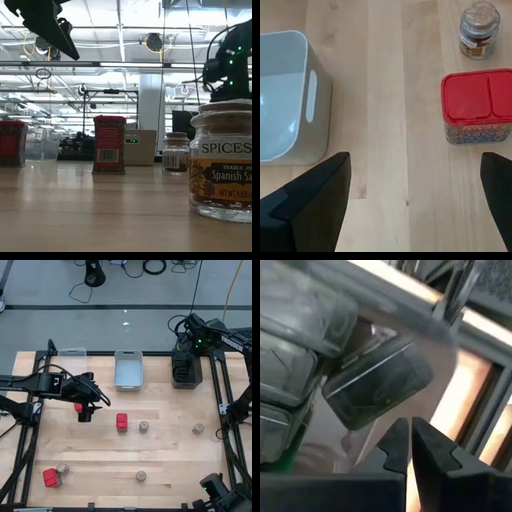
Could you figure out which of the round jar seen at [479, 28] and pixel [487, 55] is farther away? Tell me briefly. -> Probably pixel [487, 55].
In the actual world, pixel [487, 55] is how far from the round jar seen at [479, 28]? [centimeters] Tell me briefly. -> About 5.2 centimeters, straight-line.
How much distance lies between pixel [354, 132] and pixel [324, 218], point to point? [centimeters] Tell me briefly. -> The distance is about 25.7 centimeters.
Looking at this photo, is pixel [410, 232] or pixel [354, 132] farther from where the picture was taken? Tell me briefly. -> That's pixel [354, 132].
